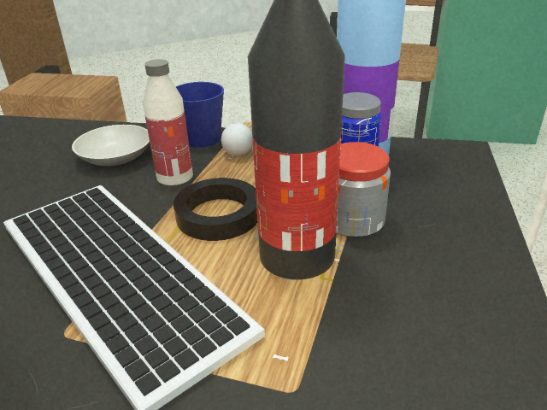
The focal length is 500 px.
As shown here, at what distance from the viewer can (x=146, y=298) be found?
506 millimetres

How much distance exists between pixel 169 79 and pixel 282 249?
289 millimetres

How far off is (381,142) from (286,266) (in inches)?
11.23

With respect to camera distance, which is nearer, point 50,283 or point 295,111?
point 295,111

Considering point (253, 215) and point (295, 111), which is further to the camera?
point (253, 215)

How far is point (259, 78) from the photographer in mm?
432

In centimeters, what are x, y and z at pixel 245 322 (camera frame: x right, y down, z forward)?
(-2.6, 11.1, 47.1)

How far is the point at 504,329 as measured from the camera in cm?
47.5

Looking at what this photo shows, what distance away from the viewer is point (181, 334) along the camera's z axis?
461 mm

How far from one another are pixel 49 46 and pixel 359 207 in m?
2.52

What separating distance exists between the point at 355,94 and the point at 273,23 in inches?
10.48

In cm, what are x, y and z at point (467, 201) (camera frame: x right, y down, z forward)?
(26.0, -0.5, 66.0)

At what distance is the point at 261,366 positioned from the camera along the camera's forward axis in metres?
0.45

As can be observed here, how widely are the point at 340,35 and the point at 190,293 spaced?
39.1 centimetres

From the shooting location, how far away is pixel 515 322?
0.48m

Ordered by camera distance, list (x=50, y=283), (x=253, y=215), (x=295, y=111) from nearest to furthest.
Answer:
(x=295, y=111) → (x=50, y=283) → (x=253, y=215)

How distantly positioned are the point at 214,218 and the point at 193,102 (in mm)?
237

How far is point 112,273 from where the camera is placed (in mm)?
535

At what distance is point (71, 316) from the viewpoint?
49.2 centimetres

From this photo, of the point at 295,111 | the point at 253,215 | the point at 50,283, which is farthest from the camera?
the point at 253,215

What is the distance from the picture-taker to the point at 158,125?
2.186 feet

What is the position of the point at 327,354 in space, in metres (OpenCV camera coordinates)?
(0.050, 0.138, 0.457)
